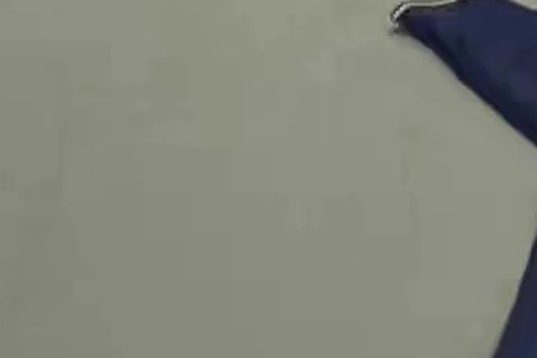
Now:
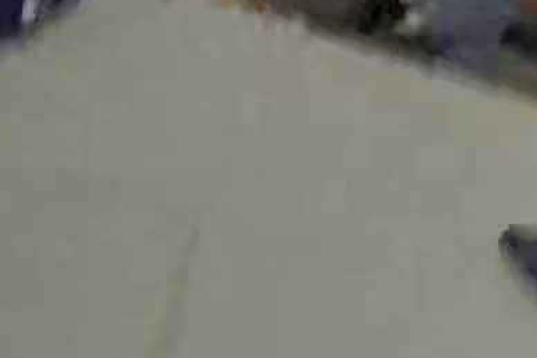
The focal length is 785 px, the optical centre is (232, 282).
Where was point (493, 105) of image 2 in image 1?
out of view
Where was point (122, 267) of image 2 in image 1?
[24, 143]
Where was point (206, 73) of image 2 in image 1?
out of view
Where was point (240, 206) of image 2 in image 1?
[160, 50]
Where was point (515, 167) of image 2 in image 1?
out of view
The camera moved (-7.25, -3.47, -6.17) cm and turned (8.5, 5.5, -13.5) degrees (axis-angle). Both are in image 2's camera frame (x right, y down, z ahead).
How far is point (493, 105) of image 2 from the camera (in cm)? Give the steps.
In image 1: out of view, so can't triangulate
Estimated depth ≈ 100.5 cm
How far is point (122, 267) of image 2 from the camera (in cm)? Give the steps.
In image 1: (24, 143)
Lens distortion: too large to triangulate
Estimated depth ≈ 47.3 cm
